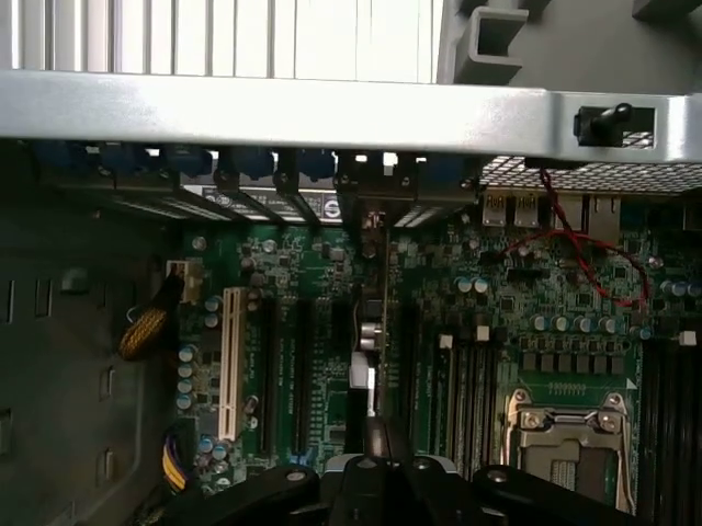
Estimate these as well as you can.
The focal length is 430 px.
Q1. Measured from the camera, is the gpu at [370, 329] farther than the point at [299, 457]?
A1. no

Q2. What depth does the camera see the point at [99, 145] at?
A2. ~5 in

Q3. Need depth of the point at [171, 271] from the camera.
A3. ~9 in

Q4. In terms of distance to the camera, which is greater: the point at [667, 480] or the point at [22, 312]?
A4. the point at [667, 480]

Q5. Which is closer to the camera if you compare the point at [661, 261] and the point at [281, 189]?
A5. the point at [281, 189]

